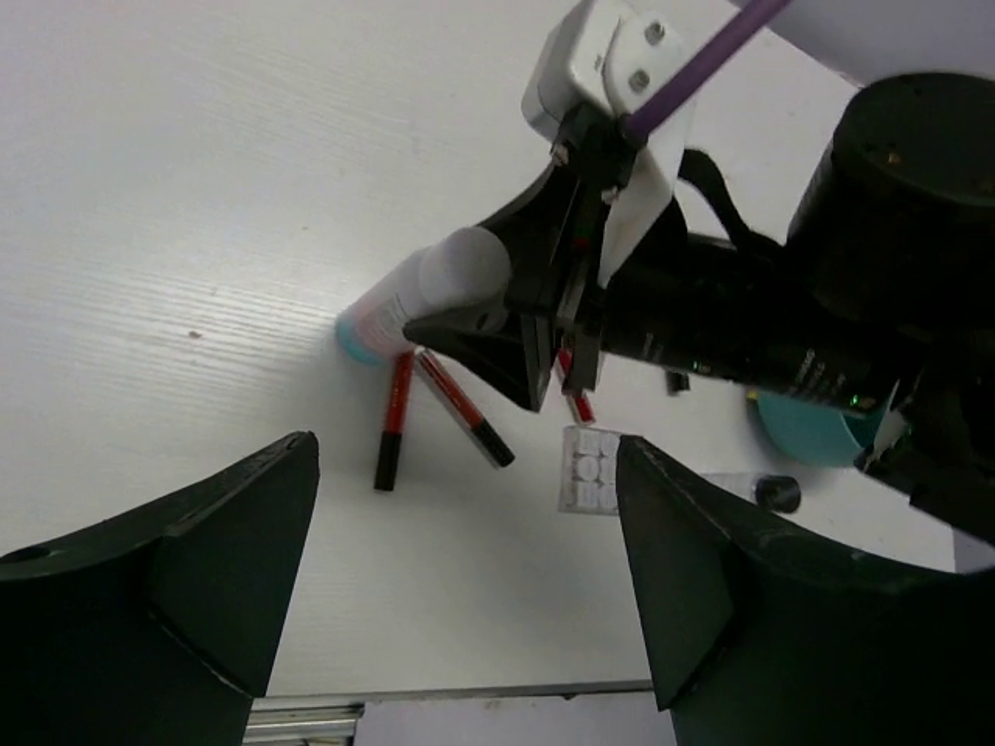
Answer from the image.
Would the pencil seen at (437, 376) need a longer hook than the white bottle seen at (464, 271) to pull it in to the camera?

Yes.

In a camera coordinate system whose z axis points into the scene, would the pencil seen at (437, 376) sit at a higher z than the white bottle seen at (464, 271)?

Yes.

